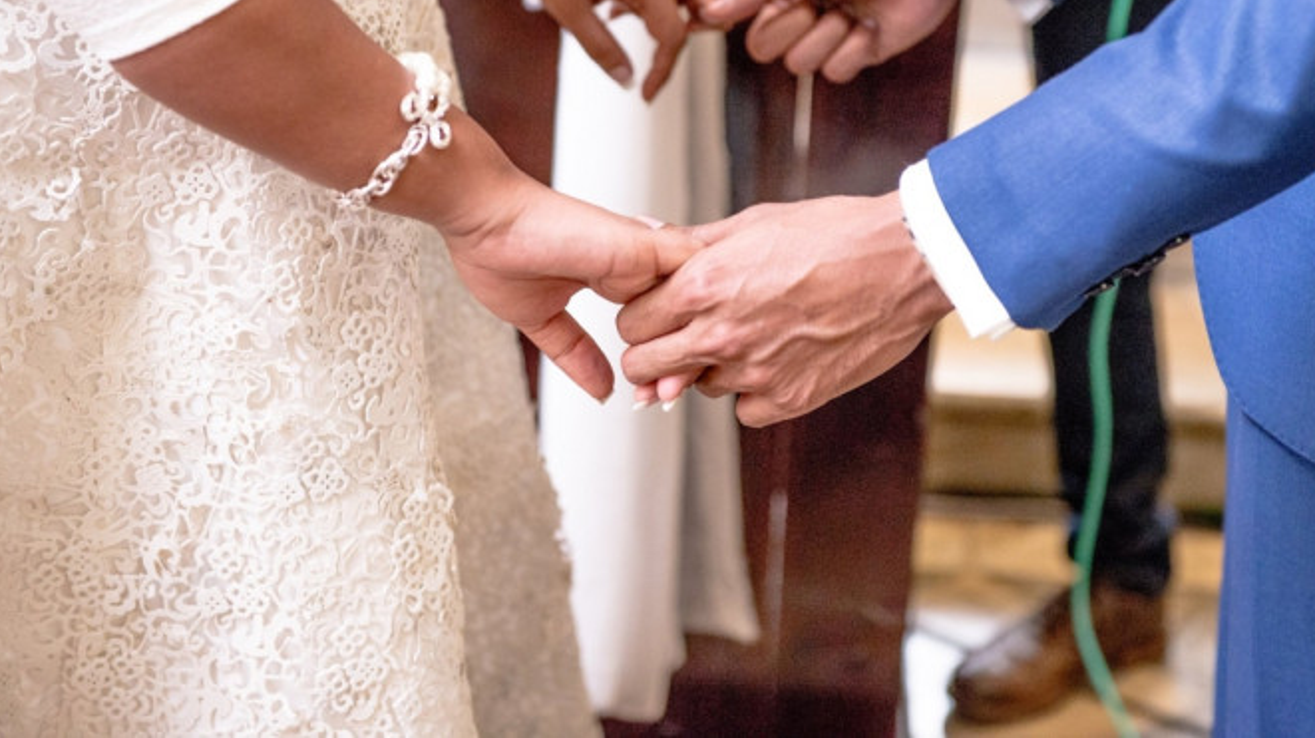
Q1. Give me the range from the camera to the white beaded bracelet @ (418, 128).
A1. 108.1 cm

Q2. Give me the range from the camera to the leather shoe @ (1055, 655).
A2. 213.3 cm

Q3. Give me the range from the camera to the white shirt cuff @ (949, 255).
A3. 116.8 cm

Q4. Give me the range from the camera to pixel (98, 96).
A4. 104.9 cm

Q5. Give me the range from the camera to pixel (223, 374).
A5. 108.2 cm

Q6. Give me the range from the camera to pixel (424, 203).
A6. 110.2 cm

